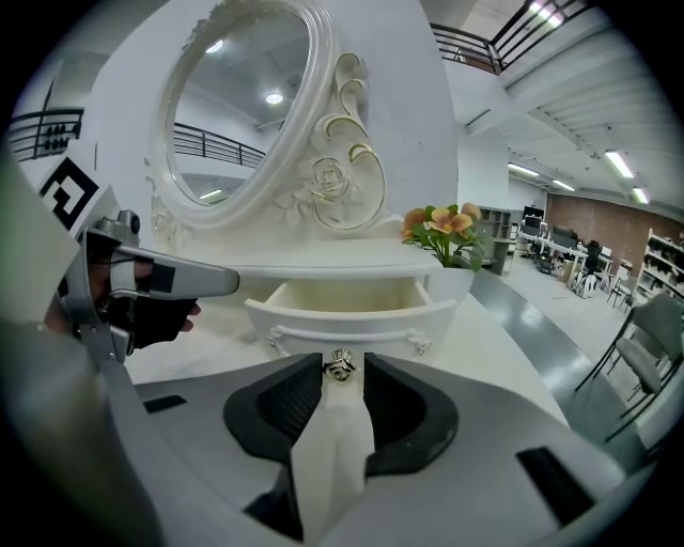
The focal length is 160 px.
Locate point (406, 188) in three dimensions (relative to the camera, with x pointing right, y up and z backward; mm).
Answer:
(110, 150, -253)

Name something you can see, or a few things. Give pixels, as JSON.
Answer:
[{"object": "cream drawer", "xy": [342, 315]}]

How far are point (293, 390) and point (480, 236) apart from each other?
0.796ft

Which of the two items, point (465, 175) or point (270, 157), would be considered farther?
point (465, 175)

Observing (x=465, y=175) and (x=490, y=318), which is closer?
(x=490, y=318)

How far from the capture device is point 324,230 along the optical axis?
264 mm

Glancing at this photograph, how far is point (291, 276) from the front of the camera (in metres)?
0.155

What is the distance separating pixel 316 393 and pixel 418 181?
32.4 centimetres

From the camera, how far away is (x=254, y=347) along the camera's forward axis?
0.580 ft

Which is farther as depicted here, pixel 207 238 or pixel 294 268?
pixel 207 238

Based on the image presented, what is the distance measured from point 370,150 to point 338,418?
0.312 meters

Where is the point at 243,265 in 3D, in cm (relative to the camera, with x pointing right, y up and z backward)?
(-12.1, 1.1, -17.6)

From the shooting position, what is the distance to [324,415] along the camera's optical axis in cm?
10.4

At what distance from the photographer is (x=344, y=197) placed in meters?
0.232

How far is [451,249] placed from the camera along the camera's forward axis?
7.49 inches

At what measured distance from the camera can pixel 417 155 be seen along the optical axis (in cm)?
22.9

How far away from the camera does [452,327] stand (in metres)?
0.181

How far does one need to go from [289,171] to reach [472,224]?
0.913ft
